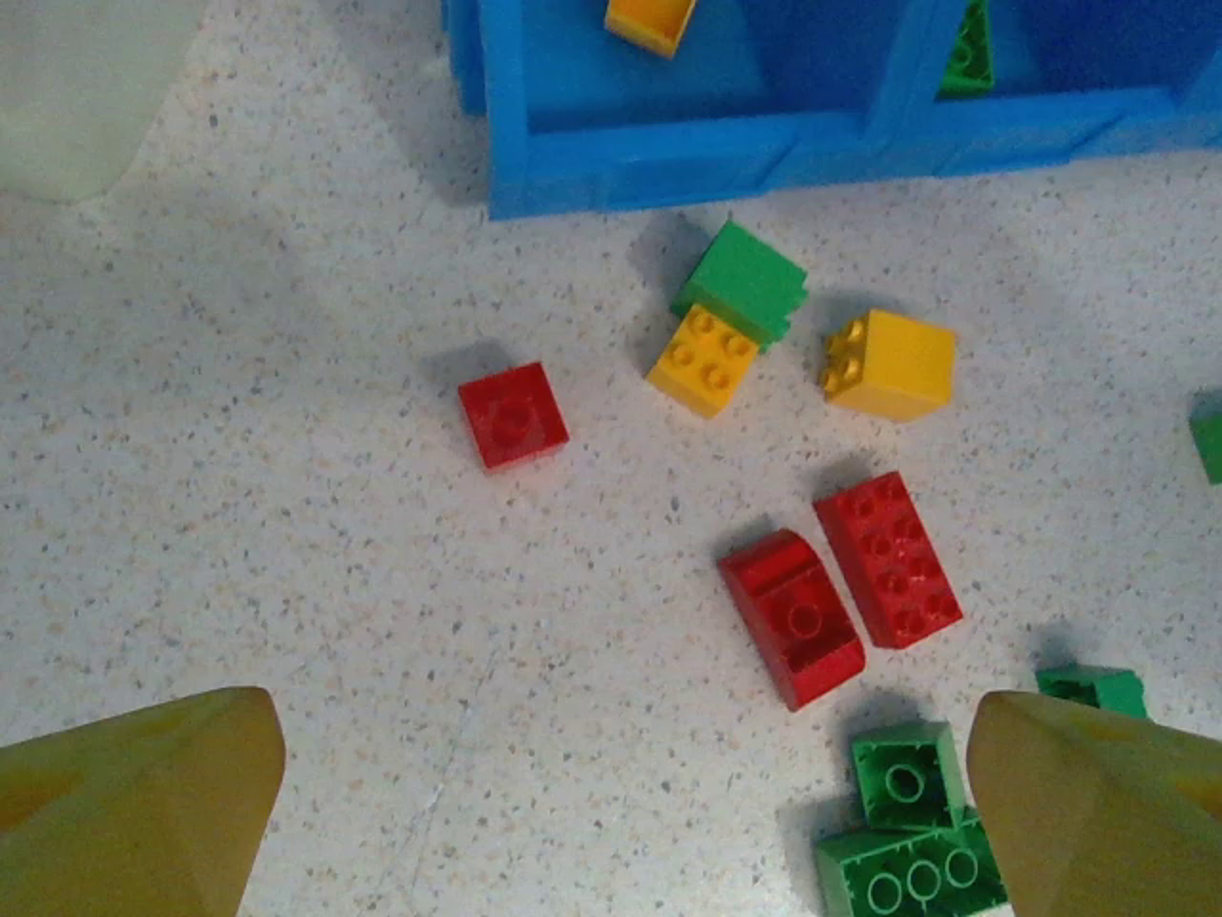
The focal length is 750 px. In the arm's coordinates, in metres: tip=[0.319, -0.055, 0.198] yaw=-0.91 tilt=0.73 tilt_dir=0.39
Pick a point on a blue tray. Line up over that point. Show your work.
Blue tray: pixel (669, 153)
Spot straight below the gripper: (506, 663)
Error right in the image ≈ 0.046 m
Error up in the image ≈ 0.175 m
Image right, in the arm's axes = (cos(yaw), sin(yaw)) = (cos(-0.91), sin(-0.91)) = (0.614, -0.790)
Image up, in the arm's axes = (-sin(yaw), cos(yaw)) = (0.790, 0.614)
Move = error right × image right + error up × image up = 0.046 × (0.614, -0.790) + 0.175 × (0.790, 0.614) = (0.166, 0.071) m
Target = tip + move = (0.319, -0.055) + (0.166, 0.071) = (0.485, 0.016) m
Distance to move = √(0.166² + 0.071²) = 0.181 m
Lined up before the move (within 0.02 m)? 0.181 ≥ 0.02, so no
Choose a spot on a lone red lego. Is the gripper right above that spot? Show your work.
Lone red lego: pixel (512, 413)
Spot straight below the gripper: (506, 663)
Error right in the image ≈ -0.003 m
Error up in the image ≈ 0.087 m
Image right, in the arm's axes = (cos(yaw), sin(yaw)) = (cos(-0.91), sin(-0.91)) = (0.614, -0.790)
Image up, in the arm's axes = (-sin(yaw), cos(yaw)) = (0.790, 0.614)
Move = error right × image right + error up × image up = -0.003 × (0.614, -0.790) + 0.087 × (0.790, 0.614) = (0.067, 0.056) m
Target = tip + move = (0.319, -0.055) + (0.067, 0.056) = (0.386, 0.001) m
Distance to move = √(0.067² + 0.056²) = 0.087 m
Lined up (within 0.02 m)? 0.087 ≥ 0.02, so no
